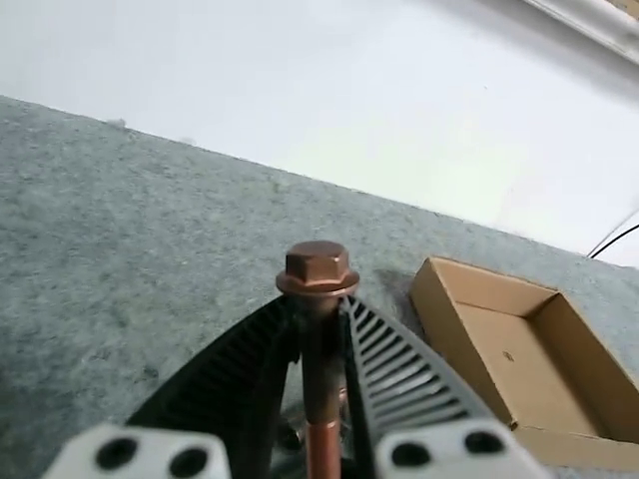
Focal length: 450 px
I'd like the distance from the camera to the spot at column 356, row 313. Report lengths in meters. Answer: I'd say 0.115 m.
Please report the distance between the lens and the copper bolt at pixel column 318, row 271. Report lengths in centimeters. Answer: Around 11.2 cm.
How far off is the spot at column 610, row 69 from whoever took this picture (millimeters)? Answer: I'd say 510 mm.
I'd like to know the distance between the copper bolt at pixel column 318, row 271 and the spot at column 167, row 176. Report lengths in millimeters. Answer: 293 mm
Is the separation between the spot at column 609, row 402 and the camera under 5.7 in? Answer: Nope.
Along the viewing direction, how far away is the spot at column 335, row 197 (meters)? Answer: About 0.464 m from the camera.
